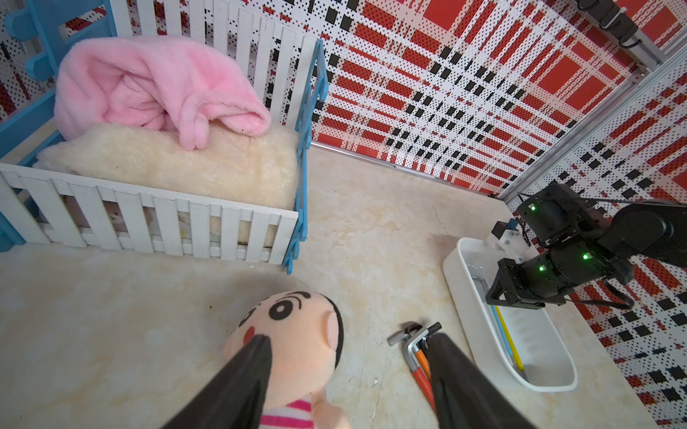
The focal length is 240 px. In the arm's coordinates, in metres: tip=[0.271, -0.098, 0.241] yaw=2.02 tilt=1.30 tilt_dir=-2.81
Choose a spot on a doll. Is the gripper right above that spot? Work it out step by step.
Doll: pixel (294, 334)
Spot straight below the gripper: (275, 412)
Error right in the image ≈ 0.002 m
Error up in the image ≈ 0.047 m
Image right, in the arm's axes = (cos(yaw), sin(yaw)) = (cos(2.02), sin(2.02)) = (-0.434, 0.901)
Image up, in the arm's axes = (-sin(yaw), cos(yaw)) = (-0.901, -0.434)
Move = error right × image right + error up × image up = 0.002 × (-0.434, 0.901) + 0.047 × (-0.901, -0.434) = (-0.043, -0.019) m
New position = tip + move = (0.271, -0.098) + (-0.043, -0.019) = (0.228, -0.117) m
Length of the move = √((-0.043)² + (-0.019)²) = 0.047 m
Lined up (within 0.02 m)? 0.047 ≥ 0.02, so no
